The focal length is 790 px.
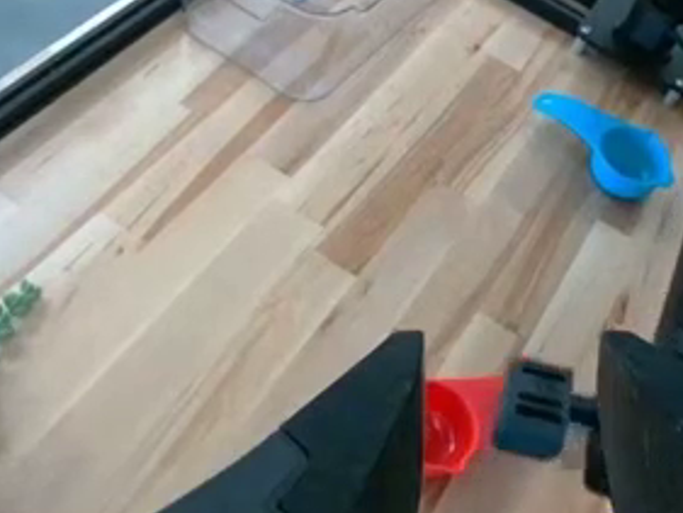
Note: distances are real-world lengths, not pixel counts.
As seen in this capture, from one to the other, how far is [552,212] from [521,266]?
66 mm

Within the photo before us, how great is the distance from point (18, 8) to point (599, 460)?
1.824 m

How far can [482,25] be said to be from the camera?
767 millimetres

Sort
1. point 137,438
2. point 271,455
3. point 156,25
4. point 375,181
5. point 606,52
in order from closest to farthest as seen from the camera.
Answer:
point 271,455 → point 137,438 → point 375,181 → point 156,25 → point 606,52

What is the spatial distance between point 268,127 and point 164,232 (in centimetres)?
12.9

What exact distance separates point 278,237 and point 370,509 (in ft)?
1.759

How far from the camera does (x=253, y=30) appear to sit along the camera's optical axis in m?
0.661

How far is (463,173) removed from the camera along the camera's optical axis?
25.88 inches

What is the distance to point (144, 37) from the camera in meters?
0.689

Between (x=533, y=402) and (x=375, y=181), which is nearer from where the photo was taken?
(x=533, y=402)

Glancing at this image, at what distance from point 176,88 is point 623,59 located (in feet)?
1.415

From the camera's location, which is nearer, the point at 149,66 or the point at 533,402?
the point at 533,402

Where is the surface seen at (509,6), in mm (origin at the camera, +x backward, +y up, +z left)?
(-789, 259, -173)

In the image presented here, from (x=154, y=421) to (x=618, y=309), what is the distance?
351 mm

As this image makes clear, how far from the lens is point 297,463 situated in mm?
69

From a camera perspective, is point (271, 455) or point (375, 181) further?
point (375, 181)

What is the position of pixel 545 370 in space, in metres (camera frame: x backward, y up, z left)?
(-0.378, -0.056, -0.101)

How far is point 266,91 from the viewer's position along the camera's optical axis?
675 mm

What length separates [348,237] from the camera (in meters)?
0.608

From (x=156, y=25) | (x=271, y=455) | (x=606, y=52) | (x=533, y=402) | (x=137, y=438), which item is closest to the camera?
(x=271, y=455)

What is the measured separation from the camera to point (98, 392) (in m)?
0.520

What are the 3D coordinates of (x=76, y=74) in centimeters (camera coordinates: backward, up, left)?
(-65.1, 14.5, 20.7)

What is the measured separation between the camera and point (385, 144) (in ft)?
2.173
